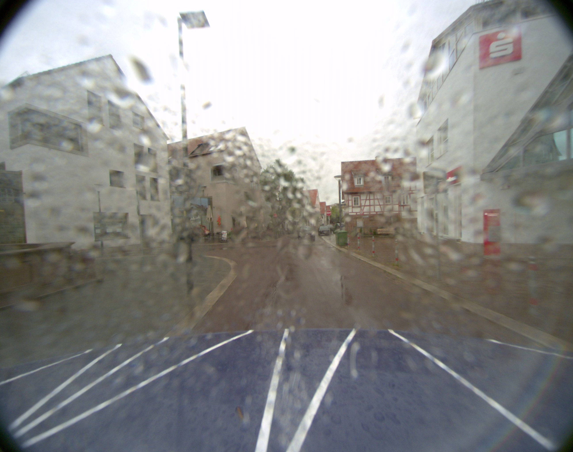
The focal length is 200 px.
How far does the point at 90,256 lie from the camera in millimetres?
7404

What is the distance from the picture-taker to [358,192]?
25590 millimetres

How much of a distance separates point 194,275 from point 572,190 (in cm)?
1337

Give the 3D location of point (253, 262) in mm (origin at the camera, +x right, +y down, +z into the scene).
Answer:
(-1598, 1562, 9263)

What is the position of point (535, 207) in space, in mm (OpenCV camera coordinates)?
(9044, -756, 7351)

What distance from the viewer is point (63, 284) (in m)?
5.53

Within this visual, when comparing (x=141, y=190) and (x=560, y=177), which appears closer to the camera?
(x=560, y=177)

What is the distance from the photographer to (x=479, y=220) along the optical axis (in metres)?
7.91

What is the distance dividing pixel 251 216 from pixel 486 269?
26504 millimetres

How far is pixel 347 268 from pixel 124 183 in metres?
20.4

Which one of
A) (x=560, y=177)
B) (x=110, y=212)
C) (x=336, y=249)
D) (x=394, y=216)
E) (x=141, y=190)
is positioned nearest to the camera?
(x=560, y=177)

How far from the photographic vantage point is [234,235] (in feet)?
62.9

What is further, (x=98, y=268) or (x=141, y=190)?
(x=141, y=190)

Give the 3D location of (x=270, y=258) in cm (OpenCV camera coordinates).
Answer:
(-90, 154, 1030)

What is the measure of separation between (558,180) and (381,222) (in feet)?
61.7

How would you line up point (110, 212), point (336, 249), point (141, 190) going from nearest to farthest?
point (336, 249), point (110, 212), point (141, 190)

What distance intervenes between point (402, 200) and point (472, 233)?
20.1m

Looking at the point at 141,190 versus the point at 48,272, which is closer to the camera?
the point at 48,272

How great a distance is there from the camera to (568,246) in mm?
7114

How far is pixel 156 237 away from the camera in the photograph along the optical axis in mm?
20470

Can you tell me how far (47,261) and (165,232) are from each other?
17.8 metres

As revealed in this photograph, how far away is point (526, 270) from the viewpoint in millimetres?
7500

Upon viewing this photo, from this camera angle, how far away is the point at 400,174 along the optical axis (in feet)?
87.5
